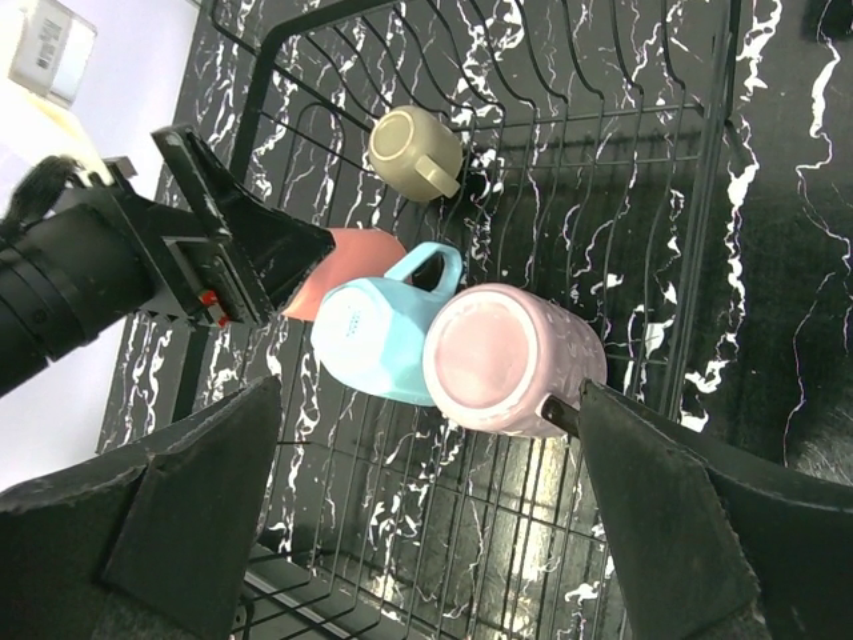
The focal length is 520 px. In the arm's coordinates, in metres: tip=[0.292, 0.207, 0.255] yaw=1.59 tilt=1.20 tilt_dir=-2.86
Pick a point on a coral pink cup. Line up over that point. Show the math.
Coral pink cup: pixel (365, 252)
Going straight down, the gripper lands at: (630, 428)
Gap right in the picture ≈ -0.158 m
Gap up in the picture ≈ 0.131 m
Picture right, in the arm's axes = (cos(yaw), sin(yaw)) = (cos(1.59), sin(1.59)) = (-0.019, 1.000)
Picture up, in the arm's axes = (-sin(yaw), cos(yaw)) = (-1.000, -0.019)
Move = gap right × picture right + gap up × picture up = -0.158 × (-0.019, 1.000) + 0.131 × (-1.000, -0.019) = (-0.128, -0.160) m
Goal = tip + move = (0.292, 0.207) + (-0.128, -0.160) = (0.164, 0.047) m
Length of the move = √((-0.128)² + (-0.160)²) = 0.205 m
Lined up to begin with (within 0.02 m)? 0.205 ≥ 0.02, so no
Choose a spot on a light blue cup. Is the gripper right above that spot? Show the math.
Light blue cup: pixel (371, 326)
Going straight down, the gripper lands at: (630, 428)
Gap right in the picture ≈ -0.109 m
Gap up in the picture ≈ 0.058 m
Picture right, in the arm's axes = (cos(yaw), sin(yaw)) = (cos(1.59), sin(1.59)) = (-0.019, 1.000)
Picture up, in the arm's axes = (-sin(yaw), cos(yaw)) = (-1.000, -0.019)
Move = gap right × picture right + gap up × picture up = -0.109 × (-0.019, 1.000) + 0.058 × (-1.000, -0.019) = (-0.056, -0.110) m
Goal = tip + move = (0.292, 0.207) + (-0.056, -0.110) = (0.236, 0.097) m
Length of the move = √((-0.056)² + (-0.110)²) = 0.123 m
Lined up (within 0.02 m)? 0.123 ≥ 0.02, so no
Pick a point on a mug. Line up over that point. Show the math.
Mug: pixel (413, 152)
Going straight down, the gripper lands at: (630, 428)
Gap right in the picture ≈ -0.115 m
Gap up in the picture ≈ 0.202 m
Picture right, in the arm's axes = (cos(yaw), sin(yaw)) = (cos(1.59), sin(1.59)) = (-0.019, 1.000)
Picture up, in the arm's axes = (-sin(yaw), cos(yaw)) = (-1.000, -0.019)
Move = gap right × picture right + gap up × picture up = -0.115 × (-0.019, 1.000) + 0.202 × (-1.000, -0.019) = (-0.200, -0.119) m
Goal = tip + move = (0.292, 0.207) + (-0.200, -0.119) = (0.092, 0.088) m
Length of the move = √((-0.200)² + (-0.119)²) = 0.233 m
Lined up to begin with (within 0.02 m)? 0.233 ≥ 0.02, so no
